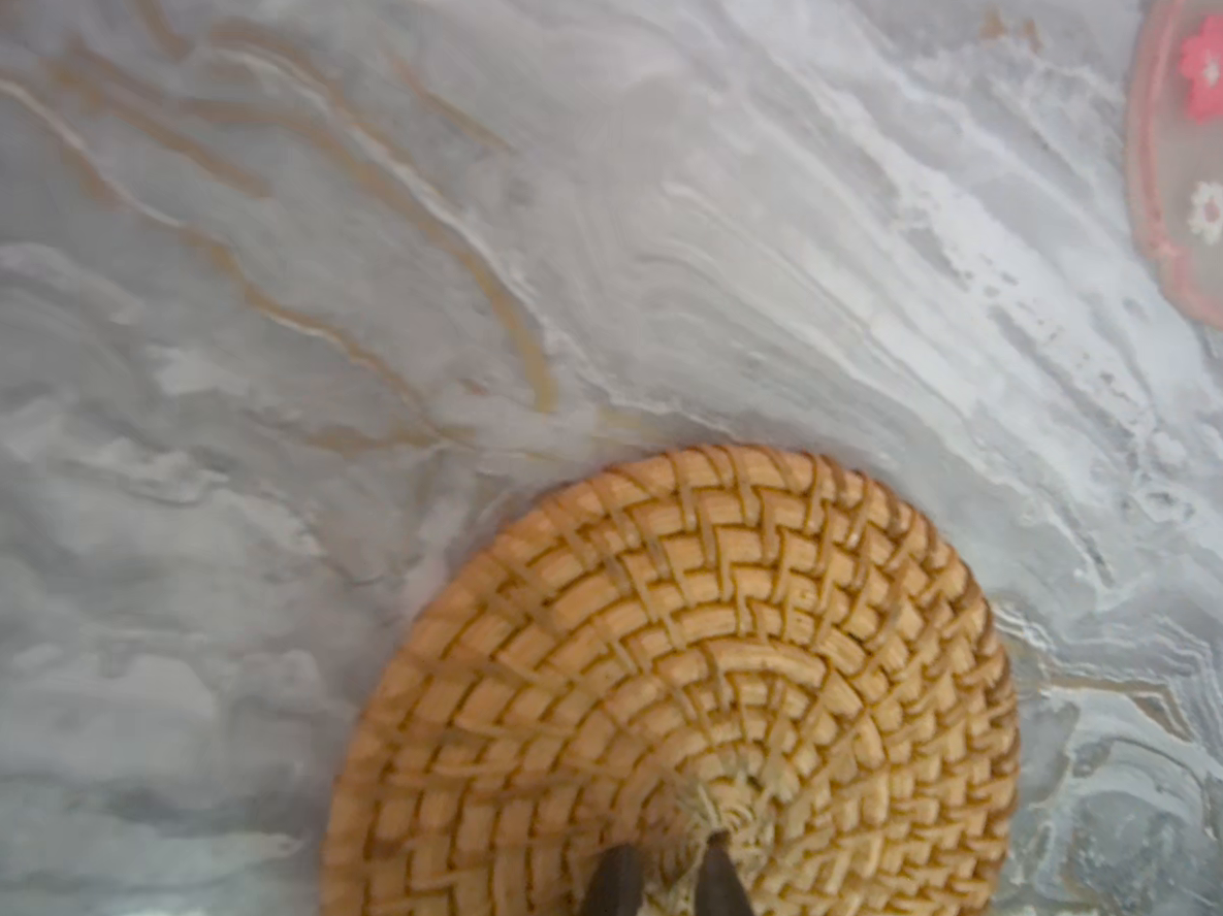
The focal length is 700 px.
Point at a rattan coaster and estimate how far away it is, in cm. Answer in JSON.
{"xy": [670, 655], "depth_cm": 9.5}
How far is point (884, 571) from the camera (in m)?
0.106
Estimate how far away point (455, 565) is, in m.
0.090
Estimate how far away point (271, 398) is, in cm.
8.1
